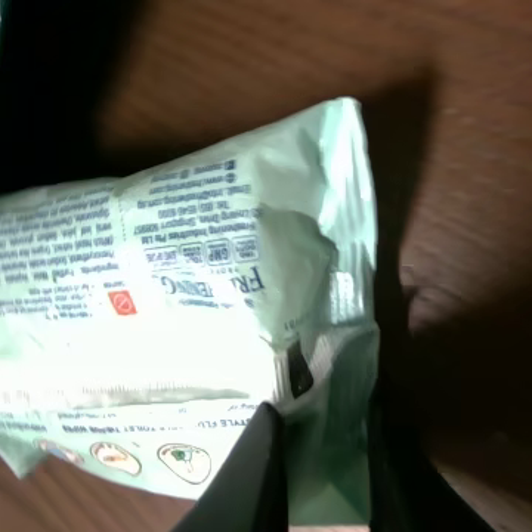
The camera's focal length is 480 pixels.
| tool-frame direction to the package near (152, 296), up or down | up |
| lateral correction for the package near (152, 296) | left |
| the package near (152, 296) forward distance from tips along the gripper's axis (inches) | 0.2 |
